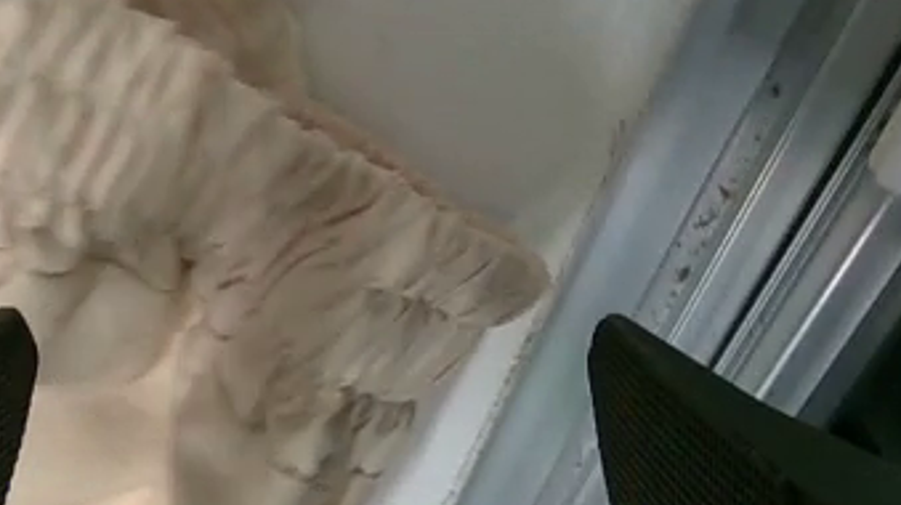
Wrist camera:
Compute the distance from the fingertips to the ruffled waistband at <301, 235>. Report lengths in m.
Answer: The gap is 0.018m.
